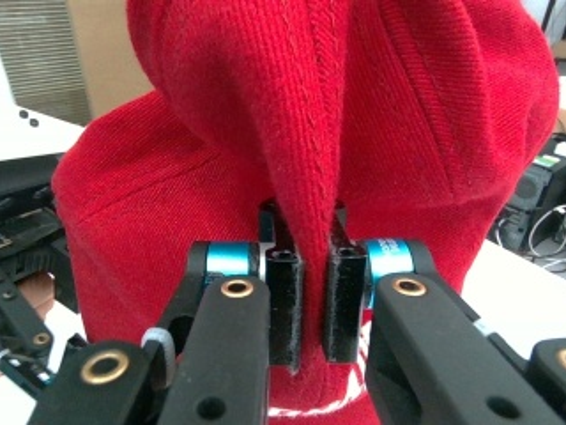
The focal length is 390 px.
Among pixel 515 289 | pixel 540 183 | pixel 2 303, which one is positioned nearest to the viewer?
pixel 2 303

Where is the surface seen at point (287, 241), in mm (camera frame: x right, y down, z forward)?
(1, 7, 92)

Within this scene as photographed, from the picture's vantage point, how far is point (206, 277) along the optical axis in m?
0.081

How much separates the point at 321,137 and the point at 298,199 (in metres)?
0.014

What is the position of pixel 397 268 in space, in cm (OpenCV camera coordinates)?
(2.4, 1.2, 8.5)

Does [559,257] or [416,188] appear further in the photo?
[559,257]

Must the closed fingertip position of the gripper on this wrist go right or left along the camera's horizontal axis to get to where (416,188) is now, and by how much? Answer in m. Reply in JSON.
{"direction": "right", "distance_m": 0.040}

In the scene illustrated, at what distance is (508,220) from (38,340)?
1.611 m

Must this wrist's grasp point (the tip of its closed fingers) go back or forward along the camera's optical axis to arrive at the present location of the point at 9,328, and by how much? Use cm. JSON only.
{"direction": "forward", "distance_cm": 3.2}

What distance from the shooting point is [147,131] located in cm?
12.9

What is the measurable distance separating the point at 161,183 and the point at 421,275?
85 millimetres

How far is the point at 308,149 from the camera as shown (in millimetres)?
81

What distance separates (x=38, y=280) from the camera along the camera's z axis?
0.604ft

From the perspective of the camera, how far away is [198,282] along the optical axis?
7.8 cm

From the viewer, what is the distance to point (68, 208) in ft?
0.386

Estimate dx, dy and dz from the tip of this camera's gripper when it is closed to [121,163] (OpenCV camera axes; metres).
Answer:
(-0.052, -0.024, 0.004)

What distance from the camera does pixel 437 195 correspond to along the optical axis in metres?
0.122

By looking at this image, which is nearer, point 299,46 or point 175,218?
point 299,46

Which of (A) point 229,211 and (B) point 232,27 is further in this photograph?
(A) point 229,211

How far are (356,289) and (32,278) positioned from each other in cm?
17.1

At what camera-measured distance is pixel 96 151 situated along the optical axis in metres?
0.116

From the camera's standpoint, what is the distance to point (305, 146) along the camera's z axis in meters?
0.081

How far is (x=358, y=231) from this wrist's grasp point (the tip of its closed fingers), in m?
0.028

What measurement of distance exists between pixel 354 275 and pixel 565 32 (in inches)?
132.92

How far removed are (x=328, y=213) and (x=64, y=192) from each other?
0.087 metres

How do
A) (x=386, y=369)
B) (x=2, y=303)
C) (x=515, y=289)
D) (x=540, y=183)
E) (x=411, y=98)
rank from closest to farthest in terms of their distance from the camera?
(x=386, y=369), (x=411, y=98), (x=2, y=303), (x=515, y=289), (x=540, y=183)

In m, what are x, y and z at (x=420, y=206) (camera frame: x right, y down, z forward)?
(0.039, -0.002, 0.112)
